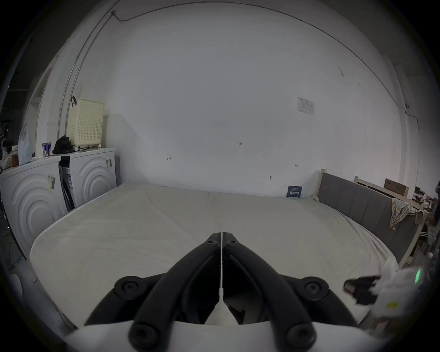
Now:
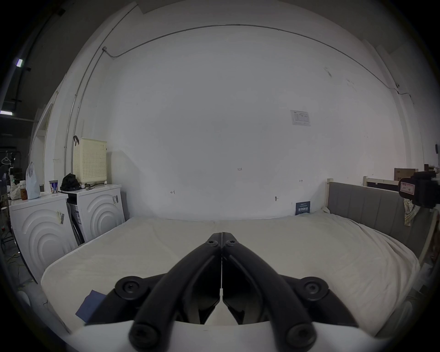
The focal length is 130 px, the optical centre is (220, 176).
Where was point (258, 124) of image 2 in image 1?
[264, 103]
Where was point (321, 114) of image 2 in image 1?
[326, 108]
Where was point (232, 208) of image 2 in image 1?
[227, 181]
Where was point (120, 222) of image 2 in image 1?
[112, 186]
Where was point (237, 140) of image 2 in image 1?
[242, 115]
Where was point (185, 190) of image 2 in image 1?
[182, 158]
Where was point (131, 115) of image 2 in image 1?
[134, 78]
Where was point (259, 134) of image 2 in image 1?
[264, 113]
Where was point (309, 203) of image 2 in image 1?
[300, 188]
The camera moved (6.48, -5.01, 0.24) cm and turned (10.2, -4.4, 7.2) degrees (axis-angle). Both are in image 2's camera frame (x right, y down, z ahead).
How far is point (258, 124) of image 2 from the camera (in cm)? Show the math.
Match in image 1: (264, 103)
Lens distortion: too large to triangulate
Depth by eye ≈ 112.7 cm
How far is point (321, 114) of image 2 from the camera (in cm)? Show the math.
Match in image 1: (326, 108)
Lens distortion: too large to triangulate
Depth by eye ≈ 107.2 cm
